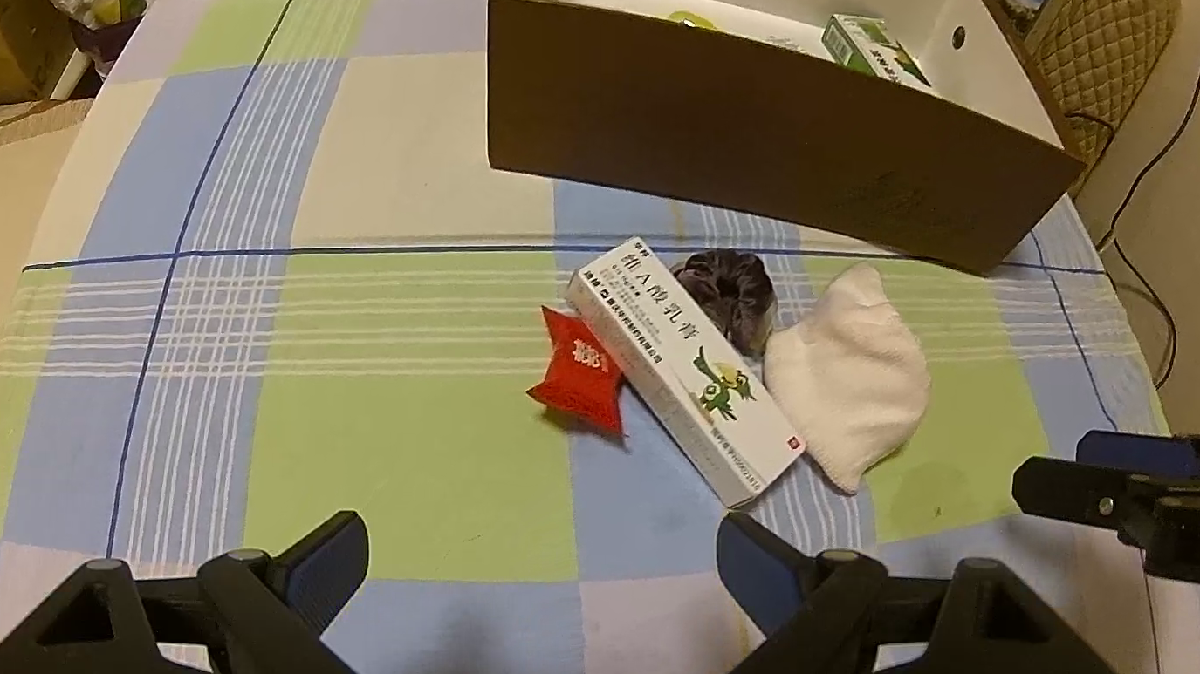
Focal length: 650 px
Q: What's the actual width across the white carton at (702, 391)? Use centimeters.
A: 4.5 centimeters
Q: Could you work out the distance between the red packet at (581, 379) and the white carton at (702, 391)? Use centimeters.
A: 5.2 centimeters
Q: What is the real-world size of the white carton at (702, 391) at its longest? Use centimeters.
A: 12.4 centimeters
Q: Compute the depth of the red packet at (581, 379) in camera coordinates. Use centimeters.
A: 28.2 centimeters
